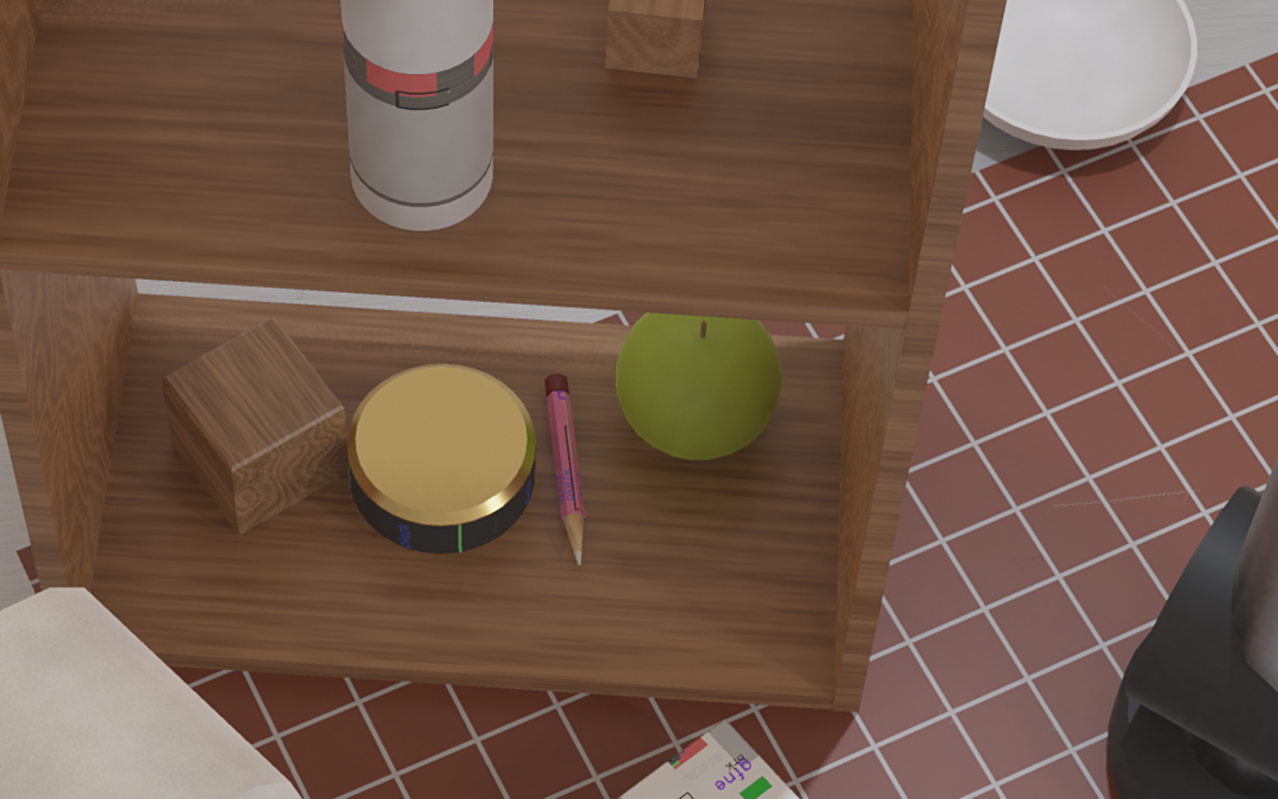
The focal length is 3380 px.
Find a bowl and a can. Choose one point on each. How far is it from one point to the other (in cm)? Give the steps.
Bowl: pixel (1089, 69), depth ≈ 169.8 cm
Can: pixel (441, 458), depth ≈ 151.3 cm
Gap across the image ≈ 36.9 cm
Depth gap = 169.8 - 151.3 = 18.5 cm
Total distance = sqrt(gap across the image^2 + depth gap^2) = sqrt(36.9^2 + 18.5^2) = 41.3 cm
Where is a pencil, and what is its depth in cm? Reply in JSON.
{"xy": [565, 459], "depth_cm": 154.4}
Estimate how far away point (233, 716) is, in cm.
149.3
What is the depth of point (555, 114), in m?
1.275
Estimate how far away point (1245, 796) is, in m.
1.453
